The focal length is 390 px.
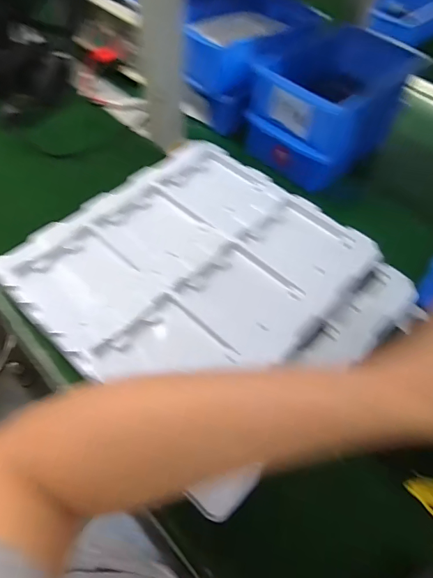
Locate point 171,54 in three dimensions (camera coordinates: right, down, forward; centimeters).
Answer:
(-5.7, -29.7, 50.6)

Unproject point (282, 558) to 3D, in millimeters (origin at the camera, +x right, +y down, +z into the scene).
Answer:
(59, 243, 349)

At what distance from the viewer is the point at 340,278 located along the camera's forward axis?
420mm

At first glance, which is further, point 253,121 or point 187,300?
point 253,121

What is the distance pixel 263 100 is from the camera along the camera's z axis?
1.725 feet

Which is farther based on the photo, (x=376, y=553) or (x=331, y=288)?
(x=331, y=288)

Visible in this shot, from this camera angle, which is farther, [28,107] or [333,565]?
[28,107]

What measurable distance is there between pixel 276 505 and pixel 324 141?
1.392 ft

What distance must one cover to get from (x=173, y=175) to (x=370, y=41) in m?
0.33

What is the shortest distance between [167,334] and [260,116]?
338 mm

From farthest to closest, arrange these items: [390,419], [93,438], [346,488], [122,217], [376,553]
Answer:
[122,217]
[346,488]
[376,553]
[93,438]
[390,419]

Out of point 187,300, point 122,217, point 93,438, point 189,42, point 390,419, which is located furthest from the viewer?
point 189,42

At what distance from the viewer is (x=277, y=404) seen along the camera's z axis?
22.8 centimetres

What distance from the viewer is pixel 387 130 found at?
2.087 ft

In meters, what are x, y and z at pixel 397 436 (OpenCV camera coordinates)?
(0.090, 0.073, 0.196)

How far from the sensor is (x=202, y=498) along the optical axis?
0.30 meters

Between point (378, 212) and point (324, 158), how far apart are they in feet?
0.66

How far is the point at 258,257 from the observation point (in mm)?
437

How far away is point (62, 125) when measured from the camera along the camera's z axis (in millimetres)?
613

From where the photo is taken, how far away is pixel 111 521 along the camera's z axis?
481 millimetres

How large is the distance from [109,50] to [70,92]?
10.0 centimetres

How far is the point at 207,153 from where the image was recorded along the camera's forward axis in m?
0.54
